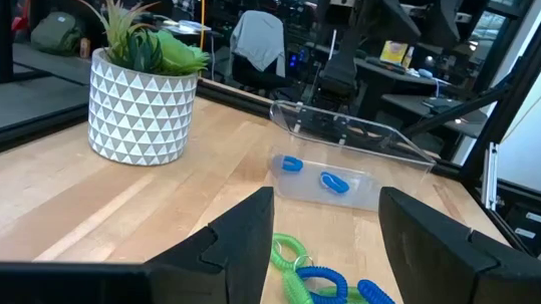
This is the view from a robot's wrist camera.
- Fingertips to the plant pot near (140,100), what's the distance, in centimetres? Format: JSON
- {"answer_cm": 35.1}
